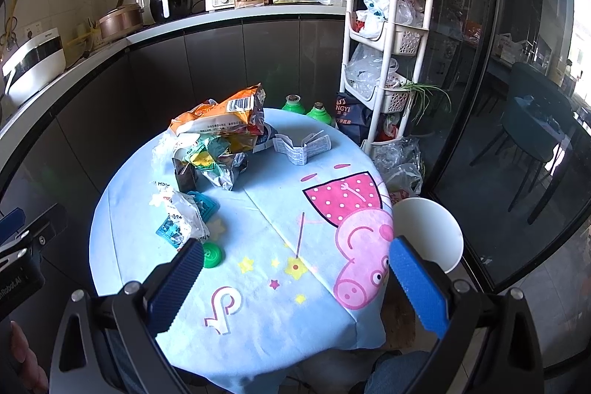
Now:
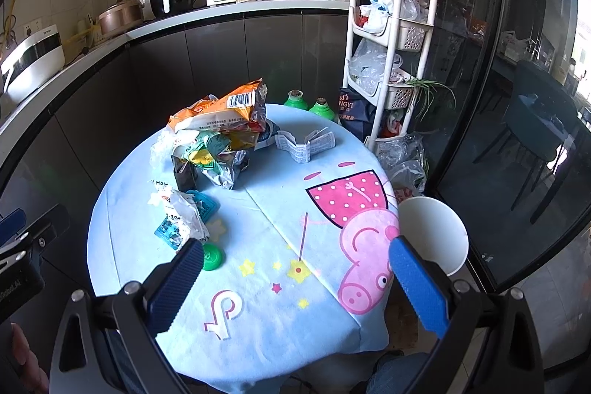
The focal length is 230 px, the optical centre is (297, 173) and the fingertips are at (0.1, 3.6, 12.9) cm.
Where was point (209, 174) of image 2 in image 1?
[209, 176]
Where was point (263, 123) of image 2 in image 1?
[262, 126]
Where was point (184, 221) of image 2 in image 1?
[185, 220]
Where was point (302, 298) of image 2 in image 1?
[299, 293]
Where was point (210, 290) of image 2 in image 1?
[210, 287]
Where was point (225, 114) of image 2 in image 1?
[225, 118]
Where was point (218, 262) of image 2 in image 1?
[218, 259]
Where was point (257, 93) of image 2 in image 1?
[256, 97]
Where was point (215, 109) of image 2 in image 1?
[215, 113]
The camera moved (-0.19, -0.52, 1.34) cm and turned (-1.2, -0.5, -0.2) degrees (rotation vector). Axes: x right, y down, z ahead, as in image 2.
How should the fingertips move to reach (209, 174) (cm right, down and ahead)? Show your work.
Same point in image 1: (209, 176)
Lens distortion: small
With the camera's turn undone = (209, 176) rotated by (1.2, 0.5, 0.2) degrees = (211, 171)
Disparity in y = 171 - 174 = -3 px, too small to triangulate
Depth by eye ~ 34.2 cm
Right of the camera ~ -13.9 cm
Down from the camera ~ 0.1 cm
From the fingertips = (right, down, depth) - fingertips = (-13.9, 0.1, 34.2) - (0.1, 3.6, 12.9) = (-14.0, -3.5, 21.3) cm
Would the fingertips close on that exact spot? no
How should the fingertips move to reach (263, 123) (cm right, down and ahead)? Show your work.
Same point in image 1: (262, 126)
Lens distortion: small
With the camera's turn undone = (262, 126) rotated by (1.2, 0.5, 0.2) degrees = (264, 121)
Disparity in y = 121 - 123 = -2 px, too small to triangulate
Depth by eye ~ 34.5 cm
Right of the camera ~ -5.2 cm
Down from the camera ~ -7.8 cm
From the fingertips = (right, down, depth) - fingertips = (-5.2, -7.8, 34.5) - (0.1, 3.6, 12.9) = (-5.3, -11.4, 21.6) cm
Would the fingertips close on that exact spot? no
